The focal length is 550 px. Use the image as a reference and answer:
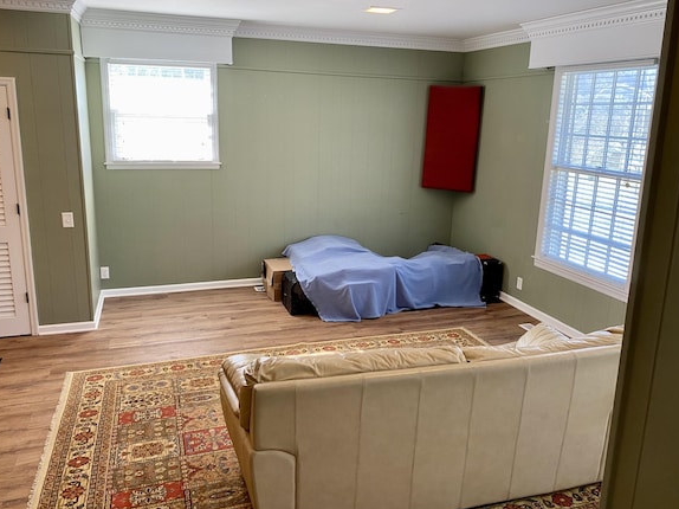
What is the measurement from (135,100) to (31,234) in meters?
1.70

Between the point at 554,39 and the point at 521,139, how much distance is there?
1.00 metres

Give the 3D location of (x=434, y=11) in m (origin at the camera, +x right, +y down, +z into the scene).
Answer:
(0.78, -1.98, 4.48)

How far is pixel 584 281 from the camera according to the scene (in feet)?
15.3

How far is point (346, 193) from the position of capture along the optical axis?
630 centimetres

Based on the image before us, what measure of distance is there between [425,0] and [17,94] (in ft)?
10.4

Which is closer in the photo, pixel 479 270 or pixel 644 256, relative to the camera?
pixel 644 256

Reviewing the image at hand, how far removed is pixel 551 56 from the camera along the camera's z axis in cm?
475

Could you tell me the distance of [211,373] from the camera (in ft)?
13.4

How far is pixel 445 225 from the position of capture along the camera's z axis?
22.2ft

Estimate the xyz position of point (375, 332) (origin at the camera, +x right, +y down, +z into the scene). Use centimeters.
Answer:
(32, 69, 496)

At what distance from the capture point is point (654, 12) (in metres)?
3.77

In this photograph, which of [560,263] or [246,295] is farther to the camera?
[246,295]

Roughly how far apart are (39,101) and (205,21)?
1745 millimetres

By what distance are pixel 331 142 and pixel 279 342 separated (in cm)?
248

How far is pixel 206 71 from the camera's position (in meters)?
5.60

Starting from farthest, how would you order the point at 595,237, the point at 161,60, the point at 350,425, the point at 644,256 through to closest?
the point at 161,60
the point at 595,237
the point at 350,425
the point at 644,256

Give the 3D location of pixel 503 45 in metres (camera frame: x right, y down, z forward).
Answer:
(1.66, -2.12, 5.56)

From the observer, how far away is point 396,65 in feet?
20.1

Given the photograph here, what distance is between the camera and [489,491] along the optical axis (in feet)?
8.57

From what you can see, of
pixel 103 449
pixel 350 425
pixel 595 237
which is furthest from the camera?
pixel 595 237

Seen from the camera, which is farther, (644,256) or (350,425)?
(350,425)

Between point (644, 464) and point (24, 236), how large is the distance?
4791 millimetres
